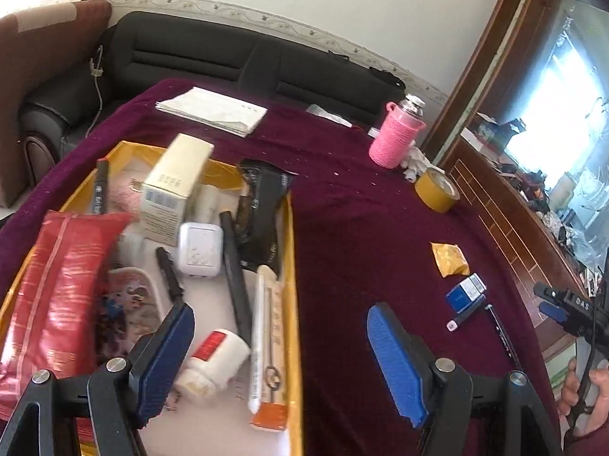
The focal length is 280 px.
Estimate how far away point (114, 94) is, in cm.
112.6
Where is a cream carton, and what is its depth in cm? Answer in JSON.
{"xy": [173, 185], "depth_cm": 22.8}
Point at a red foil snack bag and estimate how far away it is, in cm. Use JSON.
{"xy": [55, 305], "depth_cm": 13.1}
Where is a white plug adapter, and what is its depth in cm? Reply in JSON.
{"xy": [199, 249], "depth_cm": 24.1}
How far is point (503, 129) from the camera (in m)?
0.98
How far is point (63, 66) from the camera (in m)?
0.88
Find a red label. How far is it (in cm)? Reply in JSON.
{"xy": [208, 346], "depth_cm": 18.6}
